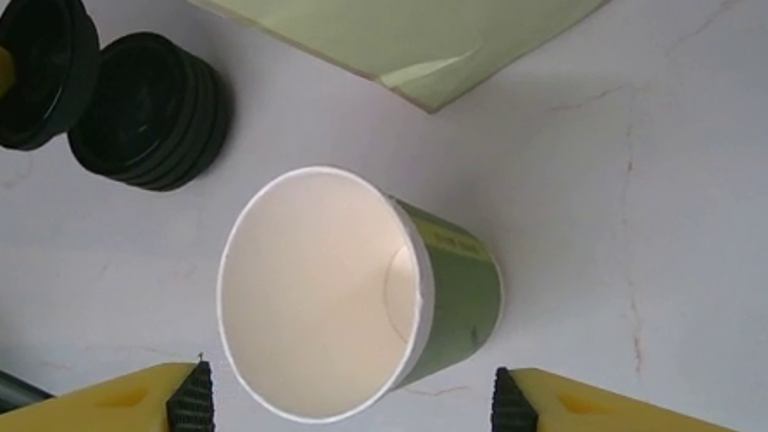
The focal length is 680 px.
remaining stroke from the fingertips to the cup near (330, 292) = 0.175 meters
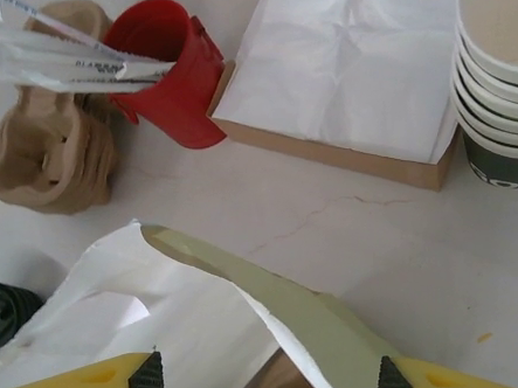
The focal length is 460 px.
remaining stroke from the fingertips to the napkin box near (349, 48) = 0.342 meters
